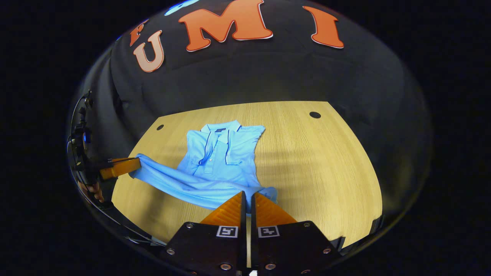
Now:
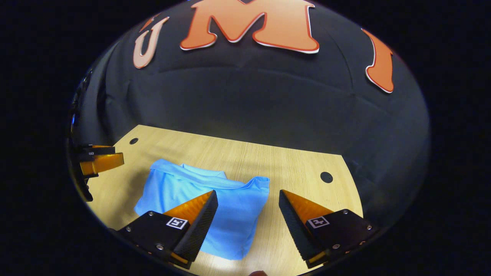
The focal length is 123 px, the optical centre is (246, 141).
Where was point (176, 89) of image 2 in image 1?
[189, 78]
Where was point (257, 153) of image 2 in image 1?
[258, 108]
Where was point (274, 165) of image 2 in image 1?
[272, 112]
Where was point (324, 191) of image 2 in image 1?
[315, 123]
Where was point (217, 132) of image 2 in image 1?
[226, 101]
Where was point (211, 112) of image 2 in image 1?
[219, 88]
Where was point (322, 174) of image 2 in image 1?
[311, 113]
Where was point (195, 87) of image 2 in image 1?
[203, 74]
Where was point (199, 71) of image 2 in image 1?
[204, 63]
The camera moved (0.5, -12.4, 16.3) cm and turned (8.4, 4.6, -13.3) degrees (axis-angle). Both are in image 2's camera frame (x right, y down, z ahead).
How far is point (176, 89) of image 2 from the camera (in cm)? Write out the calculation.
In image 1: (189, 78)
Lens distortion: too large to triangulate
Estimated depth ≈ 32.7 cm
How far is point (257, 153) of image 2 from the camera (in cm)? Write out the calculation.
In image 1: (258, 108)
Lens distortion: too large to triangulate
Estimated depth ≈ 41.0 cm
